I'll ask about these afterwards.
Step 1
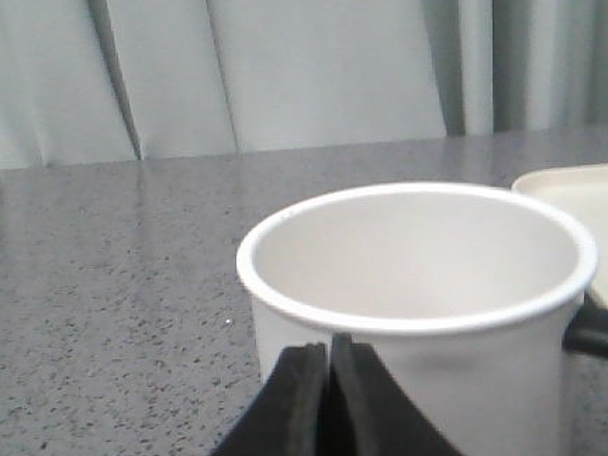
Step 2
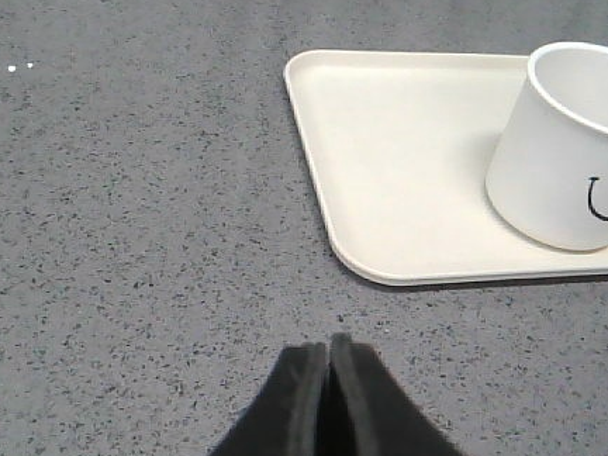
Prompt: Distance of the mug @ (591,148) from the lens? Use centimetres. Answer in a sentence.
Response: Relative to the camera, the mug @ (591,148) sits at a depth of 34.0 cm.

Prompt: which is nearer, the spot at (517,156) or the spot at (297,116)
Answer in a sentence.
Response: Of the spot at (517,156) and the spot at (297,116), the lower depth value goes to the spot at (517,156).

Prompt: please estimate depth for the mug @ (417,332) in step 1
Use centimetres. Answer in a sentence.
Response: The scene depth at the mug @ (417,332) in step 1 is 14.3 cm.

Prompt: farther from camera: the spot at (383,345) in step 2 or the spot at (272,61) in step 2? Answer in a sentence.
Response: Measured from the camera, the farther of the spot at (383,345) in step 2 and the spot at (272,61) in step 2 is the spot at (272,61) in step 2.

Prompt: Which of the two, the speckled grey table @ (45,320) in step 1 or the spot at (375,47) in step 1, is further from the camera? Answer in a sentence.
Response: Of the speckled grey table @ (45,320) in step 1 and the spot at (375,47) in step 1, the one with the larger depth is the spot at (375,47) in step 1.

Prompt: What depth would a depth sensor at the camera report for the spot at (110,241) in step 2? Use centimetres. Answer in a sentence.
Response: The depth of the spot at (110,241) in step 2 is 35.9 cm.

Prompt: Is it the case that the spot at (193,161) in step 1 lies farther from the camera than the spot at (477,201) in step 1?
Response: Yes

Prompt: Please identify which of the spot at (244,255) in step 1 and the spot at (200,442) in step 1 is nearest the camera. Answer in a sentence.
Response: Between the spot at (244,255) in step 1 and the spot at (200,442) in step 1, the one that comes first in depth is the spot at (244,255) in step 1.

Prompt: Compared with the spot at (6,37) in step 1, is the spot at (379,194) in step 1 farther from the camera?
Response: No

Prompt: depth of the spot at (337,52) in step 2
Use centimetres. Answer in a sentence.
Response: The estimated depth of the spot at (337,52) in step 2 from the camera is 50.1 cm.

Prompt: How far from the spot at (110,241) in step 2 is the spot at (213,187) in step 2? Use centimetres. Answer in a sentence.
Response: The vector from the spot at (213,187) in step 2 to the spot at (110,241) in step 2 has a length of 6.8 cm.

